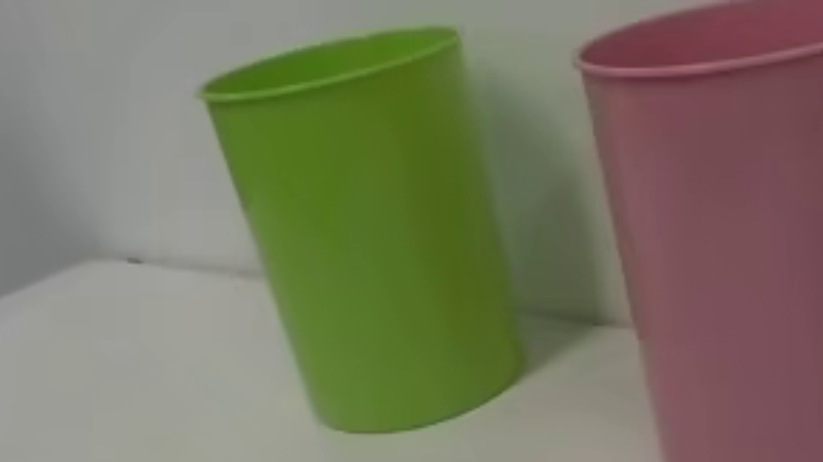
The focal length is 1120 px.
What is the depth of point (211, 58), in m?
0.92
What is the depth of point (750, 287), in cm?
49.7
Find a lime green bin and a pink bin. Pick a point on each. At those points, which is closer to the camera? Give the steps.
Lime green bin: pixel (367, 205), depth ≈ 63.7 cm
Pink bin: pixel (770, 211), depth ≈ 47.9 cm
Compare the depths: 47.9 < 63.7
Answer: pink bin
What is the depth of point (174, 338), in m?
0.93
